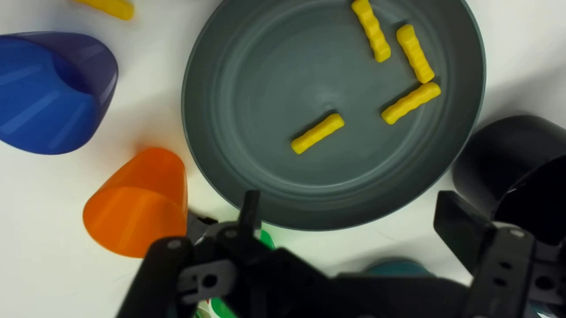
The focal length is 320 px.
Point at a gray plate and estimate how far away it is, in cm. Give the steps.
Location: (284, 69)
Endpoints: (182, 115), (476, 115)
Apparent size = 476 - 182 = 294 px
Real size ≈ 25.4 cm
Depth = focal length × real size / apparent size = 320 × 25.4 / 294 = 27.6 cm
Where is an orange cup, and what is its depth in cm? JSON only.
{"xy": [134, 220], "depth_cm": 26.6}
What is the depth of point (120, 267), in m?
0.40
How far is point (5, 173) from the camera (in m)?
0.32
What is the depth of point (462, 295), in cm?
8.7
